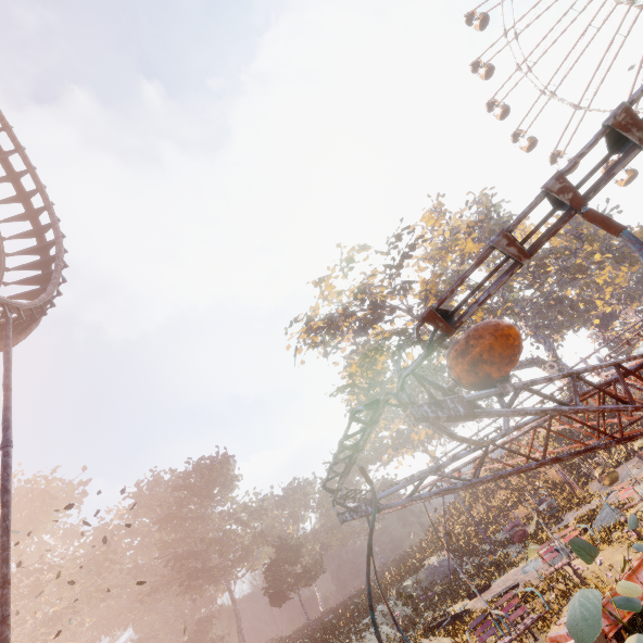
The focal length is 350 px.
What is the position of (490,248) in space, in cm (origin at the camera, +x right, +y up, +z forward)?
(81, 35, 165)

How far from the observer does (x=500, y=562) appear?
17269mm

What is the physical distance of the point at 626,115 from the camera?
1.33m

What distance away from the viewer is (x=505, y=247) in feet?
5.31

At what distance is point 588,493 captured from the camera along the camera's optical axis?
1867cm

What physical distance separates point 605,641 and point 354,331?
27.7 meters

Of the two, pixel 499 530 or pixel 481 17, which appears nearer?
pixel 499 530

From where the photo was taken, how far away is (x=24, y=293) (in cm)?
1296

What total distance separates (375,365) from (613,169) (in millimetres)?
59780

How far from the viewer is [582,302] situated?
47.7 meters

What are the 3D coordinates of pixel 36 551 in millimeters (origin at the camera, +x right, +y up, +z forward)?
(-41122, -33292, 51106)

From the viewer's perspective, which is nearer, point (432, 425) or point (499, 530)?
point (432, 425)

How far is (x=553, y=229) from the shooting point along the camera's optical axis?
5.12 feet

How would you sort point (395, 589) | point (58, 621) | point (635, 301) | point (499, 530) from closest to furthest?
point (395, 589) < point (499, 530) < point (58, 621) < point (635, 301)

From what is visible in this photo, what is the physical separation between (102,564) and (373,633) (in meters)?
51.5

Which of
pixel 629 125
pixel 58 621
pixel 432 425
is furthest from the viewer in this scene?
pixel 58 621

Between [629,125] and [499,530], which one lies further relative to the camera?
[499,530]

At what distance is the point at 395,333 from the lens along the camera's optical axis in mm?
33965

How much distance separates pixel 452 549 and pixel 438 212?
142 feet

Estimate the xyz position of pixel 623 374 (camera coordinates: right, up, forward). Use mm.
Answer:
(3976, -695, 4431)

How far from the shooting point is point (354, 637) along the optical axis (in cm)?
1744

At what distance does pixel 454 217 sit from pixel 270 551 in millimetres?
57493

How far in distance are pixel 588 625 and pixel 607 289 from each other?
59.0 meters
